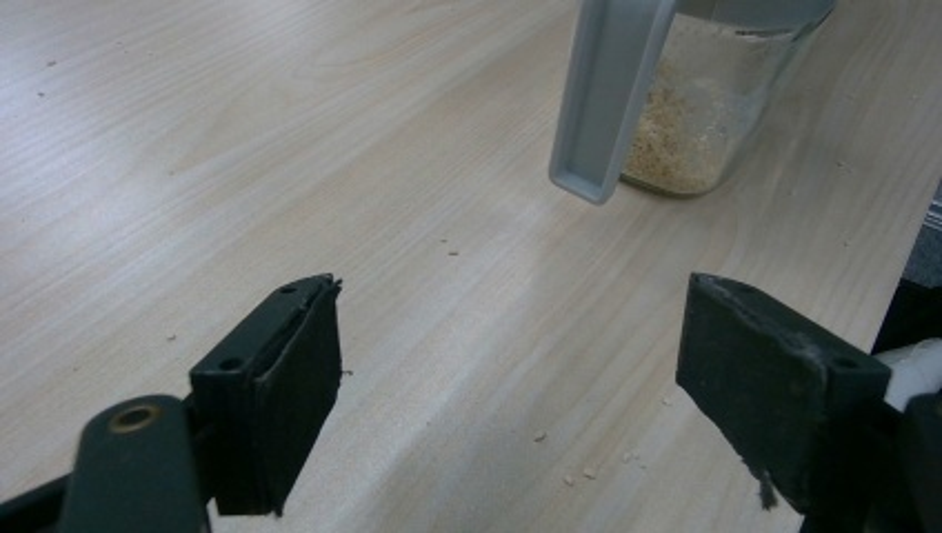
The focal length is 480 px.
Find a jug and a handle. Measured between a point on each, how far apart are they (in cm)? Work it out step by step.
Jug: at (694, 74), depth ≈ 14.6 cm
Handle: at (623, 27), depth ≈ 12.2 cm
Difference in the image plane ≈ 3.0 cm
Depth difference = 14.6 - 12.2 = 2.4 cm
Distance = √(difference in the image plane² + depth difference²) = √(3.0² + 2.4²) = 3.8 cm
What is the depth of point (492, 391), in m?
0.144
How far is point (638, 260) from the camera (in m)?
0.171
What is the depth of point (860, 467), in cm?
6.3
